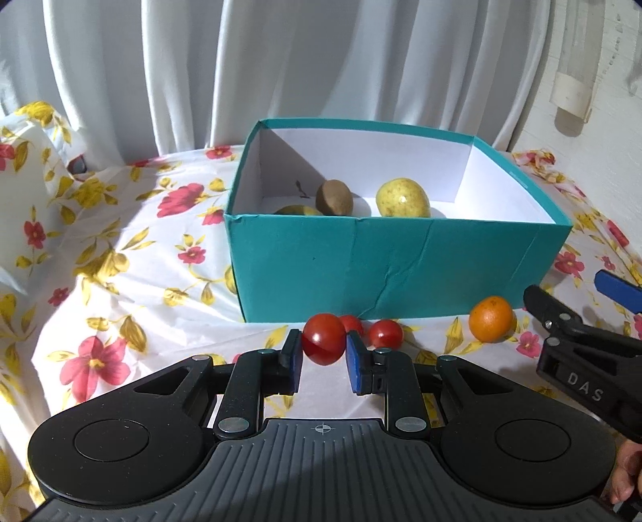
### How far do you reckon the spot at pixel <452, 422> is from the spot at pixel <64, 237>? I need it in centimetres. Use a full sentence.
The spot at pixel <452, 422> and the spot at pixel <64, 237> are 46.3 cm apart.

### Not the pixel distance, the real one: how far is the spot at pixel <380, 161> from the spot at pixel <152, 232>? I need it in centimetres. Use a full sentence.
The direct distance between the spot at pixel <380, 161> and the spot at pixel <152, 232> works out to 29.7 cm.

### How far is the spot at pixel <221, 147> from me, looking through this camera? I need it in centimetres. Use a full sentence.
Looking through the camera, the spot at pixel <221, 147> is about 47.5 cm away.

